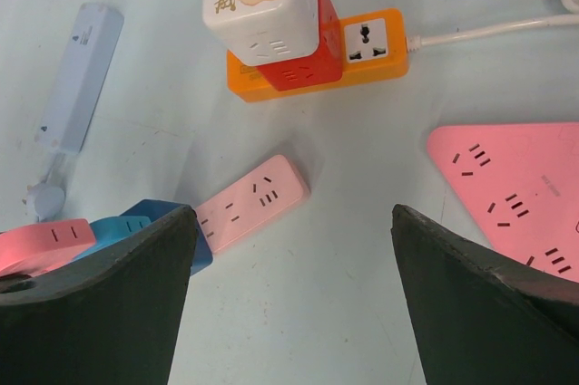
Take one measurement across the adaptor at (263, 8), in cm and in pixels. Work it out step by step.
True size ≈ 7.0 cm
Edge pixels: (202, 8), (317, 8)
Size in the image = 317 - 202 = 115 px
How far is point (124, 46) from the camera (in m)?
0.446
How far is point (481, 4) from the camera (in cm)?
32.3
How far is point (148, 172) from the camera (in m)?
0.408
